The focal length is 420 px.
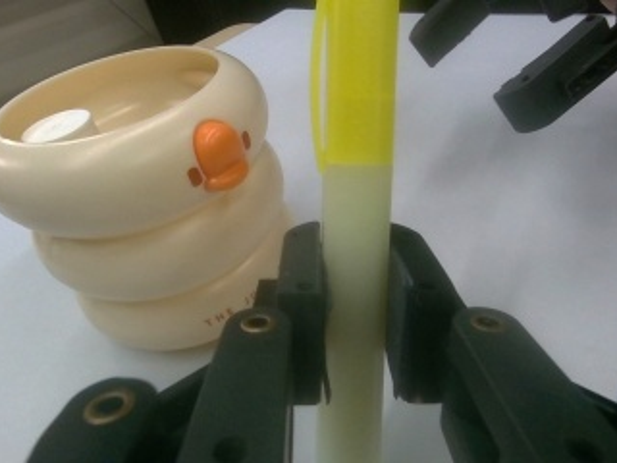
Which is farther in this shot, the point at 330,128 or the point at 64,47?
the point at 64,47

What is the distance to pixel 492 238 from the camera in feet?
0.673

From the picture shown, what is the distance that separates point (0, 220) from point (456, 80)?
0.352 meters

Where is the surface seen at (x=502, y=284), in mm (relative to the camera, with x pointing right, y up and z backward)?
(85, -23, -184)

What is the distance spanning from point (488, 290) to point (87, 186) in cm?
16.0

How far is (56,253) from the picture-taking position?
0.145 metres

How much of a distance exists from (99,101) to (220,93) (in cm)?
7.6

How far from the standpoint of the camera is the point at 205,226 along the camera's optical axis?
0.470 ft

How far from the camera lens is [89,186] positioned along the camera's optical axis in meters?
0.120

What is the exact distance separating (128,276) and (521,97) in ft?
0.501

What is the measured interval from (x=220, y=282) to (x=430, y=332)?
0.103m

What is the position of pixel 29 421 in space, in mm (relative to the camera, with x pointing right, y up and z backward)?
(-110, -75, -164)

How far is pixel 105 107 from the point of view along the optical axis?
0.181 metres

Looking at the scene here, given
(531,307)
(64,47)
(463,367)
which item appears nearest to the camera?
(463,367)

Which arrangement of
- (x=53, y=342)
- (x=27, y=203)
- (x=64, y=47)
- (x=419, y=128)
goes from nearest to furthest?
(x=27, y=203), (x=53, y=342), (x=419, y=128), (x=64, y=47)

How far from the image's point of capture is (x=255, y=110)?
0.478 ft

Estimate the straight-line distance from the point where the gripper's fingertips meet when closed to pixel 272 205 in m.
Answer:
0.061

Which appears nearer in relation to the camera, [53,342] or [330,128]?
[330,128]

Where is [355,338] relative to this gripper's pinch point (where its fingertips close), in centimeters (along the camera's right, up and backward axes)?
(0.1, -1.6, 2.2)

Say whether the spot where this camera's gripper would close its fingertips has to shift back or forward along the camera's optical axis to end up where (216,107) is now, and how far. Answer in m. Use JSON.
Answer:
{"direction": "forward", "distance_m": 0.019}

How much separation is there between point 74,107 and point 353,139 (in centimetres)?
14.4

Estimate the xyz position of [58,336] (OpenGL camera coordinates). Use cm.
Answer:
(-11.7, -4.9, -19.5)

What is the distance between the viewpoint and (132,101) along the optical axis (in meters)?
0.183

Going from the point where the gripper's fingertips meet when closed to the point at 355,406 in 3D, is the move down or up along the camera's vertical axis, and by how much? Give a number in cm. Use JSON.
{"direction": "down", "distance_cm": 3.2}

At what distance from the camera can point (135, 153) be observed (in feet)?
0.392

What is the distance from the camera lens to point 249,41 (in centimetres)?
49.1
